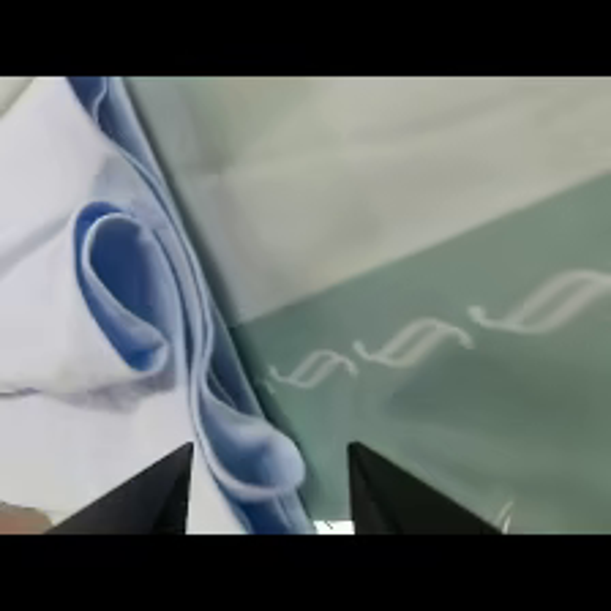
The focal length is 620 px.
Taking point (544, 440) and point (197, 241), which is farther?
point (197, 241)

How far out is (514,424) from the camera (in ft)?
0.48

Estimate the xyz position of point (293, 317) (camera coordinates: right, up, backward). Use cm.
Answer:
(0.8, 0.6, -18.5)

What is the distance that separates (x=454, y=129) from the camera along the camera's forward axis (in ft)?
0.42

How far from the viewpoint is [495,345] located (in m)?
0.14

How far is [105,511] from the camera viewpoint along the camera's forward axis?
14.1cm

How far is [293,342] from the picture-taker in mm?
189

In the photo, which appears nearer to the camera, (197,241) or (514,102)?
(514,102)

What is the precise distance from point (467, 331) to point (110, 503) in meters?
0.09

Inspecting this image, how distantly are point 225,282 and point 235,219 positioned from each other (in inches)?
0.93

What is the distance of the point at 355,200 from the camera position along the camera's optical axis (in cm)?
15.2

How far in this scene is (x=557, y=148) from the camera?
0.12 meters

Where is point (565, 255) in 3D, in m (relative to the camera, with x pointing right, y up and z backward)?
(0.060, 0.017, -0.124)

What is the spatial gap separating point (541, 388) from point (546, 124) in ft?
0.18

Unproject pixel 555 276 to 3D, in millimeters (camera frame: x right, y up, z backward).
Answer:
(59, 13, -127)

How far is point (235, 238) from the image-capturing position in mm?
186

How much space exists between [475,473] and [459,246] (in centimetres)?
6.1

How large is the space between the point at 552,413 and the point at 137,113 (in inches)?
5.70

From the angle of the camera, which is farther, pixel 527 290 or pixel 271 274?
pixel 271 274

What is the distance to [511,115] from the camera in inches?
4.73

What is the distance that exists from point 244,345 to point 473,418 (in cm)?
7.9
